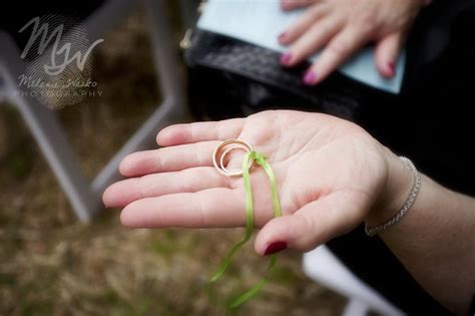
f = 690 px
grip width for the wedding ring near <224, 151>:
24 millimetres
